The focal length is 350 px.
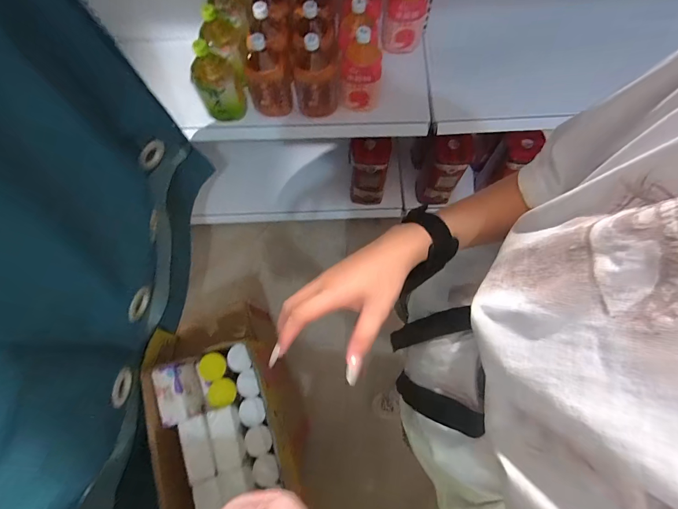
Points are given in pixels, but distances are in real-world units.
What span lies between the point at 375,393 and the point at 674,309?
1.120 metres

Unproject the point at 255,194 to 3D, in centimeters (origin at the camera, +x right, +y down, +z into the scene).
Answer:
(-32.1, -23.2, 134.9)

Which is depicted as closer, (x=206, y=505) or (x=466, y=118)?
(x=206, y=505)

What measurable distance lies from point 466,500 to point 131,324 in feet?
2.183

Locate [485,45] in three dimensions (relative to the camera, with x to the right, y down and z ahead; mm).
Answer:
(424, -604, 1007)

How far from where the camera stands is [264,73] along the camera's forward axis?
2.569 feet

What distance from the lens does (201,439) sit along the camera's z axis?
2.523 feet

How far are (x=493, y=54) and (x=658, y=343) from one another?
112.8cm

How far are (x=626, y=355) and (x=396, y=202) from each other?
1185mm

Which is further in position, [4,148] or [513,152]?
[513,152]

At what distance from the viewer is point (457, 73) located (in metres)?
1.103

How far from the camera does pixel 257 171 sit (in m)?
1.320

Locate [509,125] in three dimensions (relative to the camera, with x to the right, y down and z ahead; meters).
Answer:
(0.432, -0.328, 0.884)

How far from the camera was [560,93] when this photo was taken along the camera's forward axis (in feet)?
4.011

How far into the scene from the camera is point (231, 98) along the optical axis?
2.693 ft

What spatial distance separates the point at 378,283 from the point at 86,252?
569 mm

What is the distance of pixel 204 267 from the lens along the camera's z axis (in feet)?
4.722

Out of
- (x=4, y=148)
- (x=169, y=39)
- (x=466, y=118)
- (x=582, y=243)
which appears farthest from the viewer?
(x=169, y=39)

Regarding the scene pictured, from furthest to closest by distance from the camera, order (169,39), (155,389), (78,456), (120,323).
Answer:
(169,39)
(155,389)
(120,323)
(78,456)

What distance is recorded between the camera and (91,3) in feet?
2.911

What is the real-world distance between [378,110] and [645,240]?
2.626 feet

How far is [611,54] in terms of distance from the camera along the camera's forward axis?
1089mm

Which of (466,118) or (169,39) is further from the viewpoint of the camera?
(169,39)
